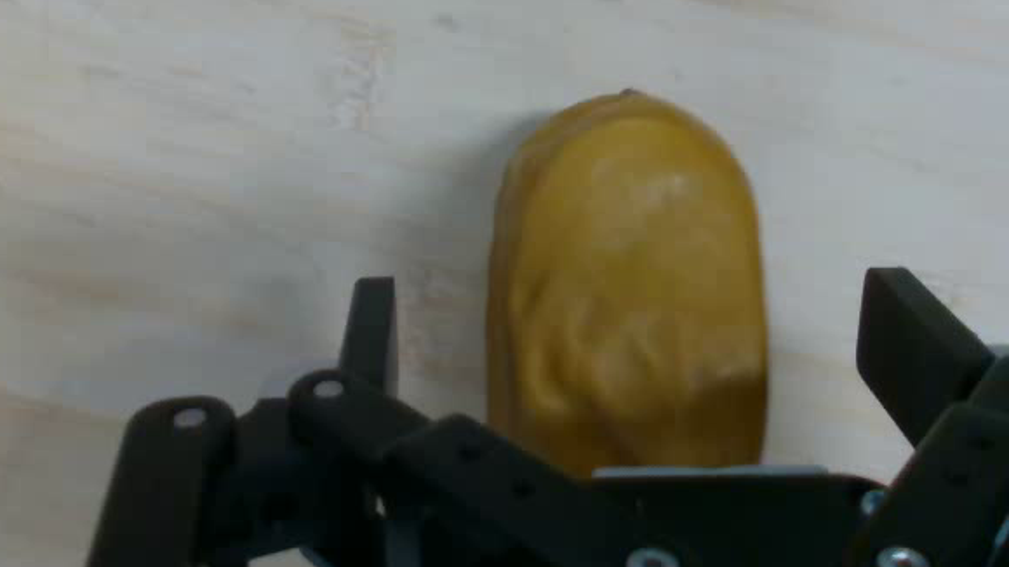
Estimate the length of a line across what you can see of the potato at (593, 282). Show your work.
Actual span ≈ 5.1 cm
Opposite edges: (489, 285), (762, 278)
Span in the image = √((762 − 489)² + (285 − 278)²) = 273 px
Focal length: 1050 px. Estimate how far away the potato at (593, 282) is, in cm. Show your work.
Depth = focal length × actual span ÷ span in the image = 1050 × 5.1 ÷ 273 = 19.6 cm
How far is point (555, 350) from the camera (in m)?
0.19
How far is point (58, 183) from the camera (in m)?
0.23
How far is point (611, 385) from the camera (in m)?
0.18
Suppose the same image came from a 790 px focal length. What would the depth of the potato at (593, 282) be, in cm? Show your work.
Depth = focal length × actual span ÷ span in the image = 790 × 5.1 ÷ 273 = 14.8 cm
